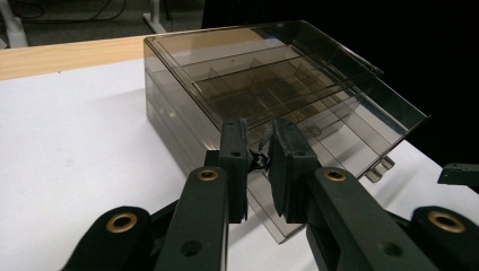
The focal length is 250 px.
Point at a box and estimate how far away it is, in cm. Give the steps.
Position in the image: (197, 72)
Edges: (146, 95), (406, 100)
Apparent span = sqrt((406 - 146)^2 + (100 - 95)^2) = 260 px
True span: about 28.2 cm
Distance from the camera = focal length * true span / apparent span = 250 * 28.2 / 260 = 27.1 cm
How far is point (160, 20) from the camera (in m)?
1.659
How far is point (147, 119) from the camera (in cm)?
29.0
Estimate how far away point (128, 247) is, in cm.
5.2
